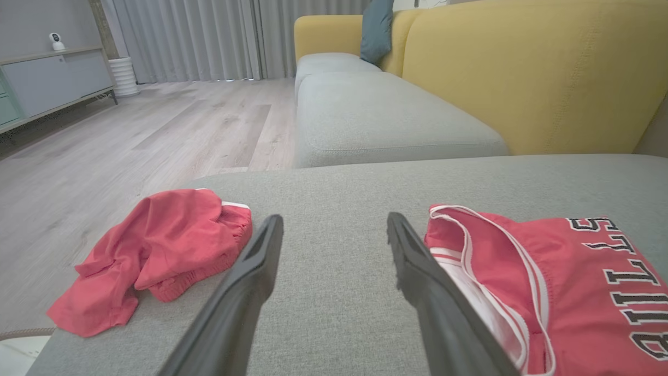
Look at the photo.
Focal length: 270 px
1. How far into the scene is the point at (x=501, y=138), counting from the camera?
2.4 ft
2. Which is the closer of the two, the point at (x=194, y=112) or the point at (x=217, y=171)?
The point at (x=217, y=171)
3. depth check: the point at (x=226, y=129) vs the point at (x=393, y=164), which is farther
The point at (x=226, y=129)
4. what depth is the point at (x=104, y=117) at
7.1 ft
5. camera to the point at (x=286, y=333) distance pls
0.7 ft
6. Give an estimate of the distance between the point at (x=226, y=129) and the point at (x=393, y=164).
5.2 ft
